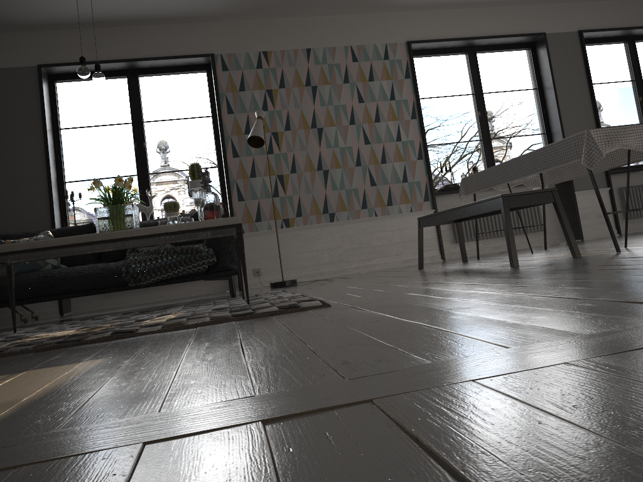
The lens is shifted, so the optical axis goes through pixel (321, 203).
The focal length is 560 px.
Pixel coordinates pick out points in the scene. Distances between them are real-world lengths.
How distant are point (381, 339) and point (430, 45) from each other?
19.6ft

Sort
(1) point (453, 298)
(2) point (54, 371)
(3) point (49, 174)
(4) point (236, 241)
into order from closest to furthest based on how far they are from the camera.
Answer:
(2) point (54, 371) < (1) point (453, 298) < (4) point (236, 241) < (3) point (49, 174)

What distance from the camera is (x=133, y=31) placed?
6066mm

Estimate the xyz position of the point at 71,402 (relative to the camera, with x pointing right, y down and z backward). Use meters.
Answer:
(-0.49, 0.39, -1.09)

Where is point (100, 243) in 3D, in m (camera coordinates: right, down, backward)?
(-1.17, 0.21, -2.93)

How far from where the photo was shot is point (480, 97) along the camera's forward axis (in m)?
6.93

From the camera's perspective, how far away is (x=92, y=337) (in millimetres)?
2281

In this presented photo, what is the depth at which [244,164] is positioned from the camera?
6.10 meters

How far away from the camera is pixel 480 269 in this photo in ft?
11.9

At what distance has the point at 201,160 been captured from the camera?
36.8m

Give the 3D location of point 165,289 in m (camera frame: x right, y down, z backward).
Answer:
(-1.70, 0.95, -6.07)

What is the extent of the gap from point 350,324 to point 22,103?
536 centimetres

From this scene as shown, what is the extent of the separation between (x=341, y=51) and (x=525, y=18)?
2.42 meters

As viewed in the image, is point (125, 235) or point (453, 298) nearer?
point (453, 298)

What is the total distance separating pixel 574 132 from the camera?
22.5 feet

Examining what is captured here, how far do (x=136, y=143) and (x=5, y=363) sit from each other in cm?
442

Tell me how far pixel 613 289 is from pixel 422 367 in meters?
1.01

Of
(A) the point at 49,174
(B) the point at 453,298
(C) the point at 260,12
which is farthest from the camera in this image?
(C) the point at 260,12

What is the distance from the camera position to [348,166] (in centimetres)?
631

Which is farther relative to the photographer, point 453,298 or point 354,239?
point 354,239

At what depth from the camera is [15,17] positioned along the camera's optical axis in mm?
5529

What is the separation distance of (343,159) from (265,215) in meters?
1.09
